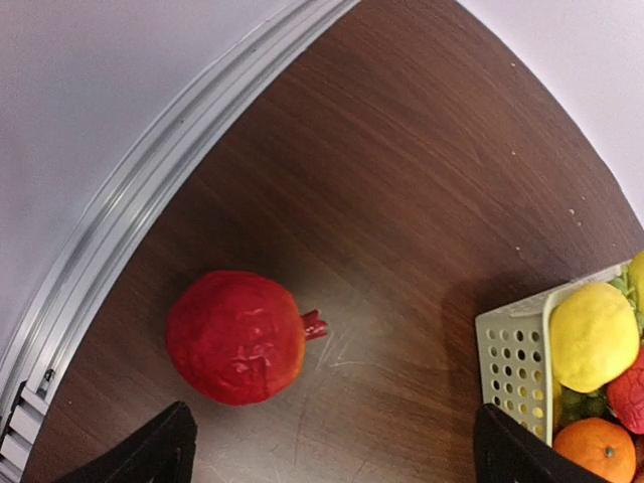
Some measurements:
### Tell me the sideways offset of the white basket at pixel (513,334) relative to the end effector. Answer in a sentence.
The side offset from the fingertips to the white basket at pixel (513,334) works out to 135 millimeters to the right.

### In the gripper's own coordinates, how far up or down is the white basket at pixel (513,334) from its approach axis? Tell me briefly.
You'd move 62 millimeters down.

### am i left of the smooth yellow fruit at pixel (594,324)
yes

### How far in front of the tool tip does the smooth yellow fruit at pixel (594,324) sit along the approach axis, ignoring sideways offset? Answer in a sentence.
The remaining forward travel before the fingers are even with the smooth yellow fruit at pixel (594,324) is 70 millimeters.

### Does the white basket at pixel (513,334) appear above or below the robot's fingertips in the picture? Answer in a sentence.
The white basket at pixel (513,334) appears above the robot's fingertips in the picture.

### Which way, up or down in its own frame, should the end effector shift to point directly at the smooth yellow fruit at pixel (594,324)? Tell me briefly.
It's down.

